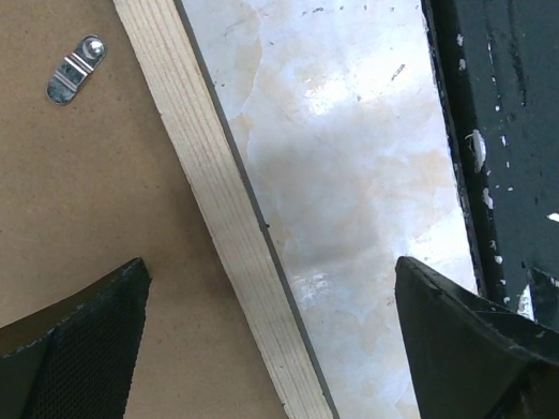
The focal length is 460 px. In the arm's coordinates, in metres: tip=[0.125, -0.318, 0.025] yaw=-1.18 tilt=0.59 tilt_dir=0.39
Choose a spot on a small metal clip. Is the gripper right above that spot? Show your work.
Small metal clip: at (79, 62)
Where the gripper would land: (272, 270)
Gap right in the picture: about -0.056 m
Gap up in the picture: about 0.064 m
Picture right, in the arm's axes = (cos(yaw), sin(yaw)) = (cos(-1.18), sin(-1.18)) = (0.381, -0.925)
Picture up, in the arm's axes = (-sin(yaw), cos(yaw)) = (0.925, 0.381)
Move = gap right * picture right + gap up * picture up = -0.056 * (0.381, -0.925) + 0.064 * (0.925, 0.381) = (0.038, 0.076) m
New position = tip + move = (0.125, -0.318) + (0.038, 0.076) = (0.163, -0.242) m
Distance to move = sqrt(0.038^2 + 0.076^2) = 0.085 m
Lined up (within 0.02 m)? 0.085 >= 0.02, so no
